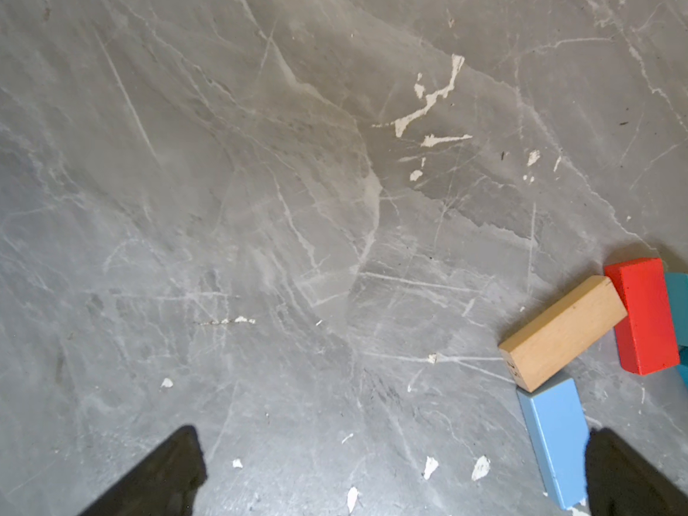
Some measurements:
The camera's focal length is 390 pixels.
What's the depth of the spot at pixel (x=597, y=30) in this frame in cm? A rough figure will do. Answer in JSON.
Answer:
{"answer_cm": 23}
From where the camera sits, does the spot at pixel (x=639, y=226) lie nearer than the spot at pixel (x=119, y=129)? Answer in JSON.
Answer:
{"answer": false}
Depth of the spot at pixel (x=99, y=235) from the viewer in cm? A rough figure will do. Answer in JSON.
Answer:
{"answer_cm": 20}
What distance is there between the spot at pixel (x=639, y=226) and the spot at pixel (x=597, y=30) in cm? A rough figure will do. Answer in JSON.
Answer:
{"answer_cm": 12}
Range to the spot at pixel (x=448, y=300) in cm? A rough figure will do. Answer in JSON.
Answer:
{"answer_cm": 22}
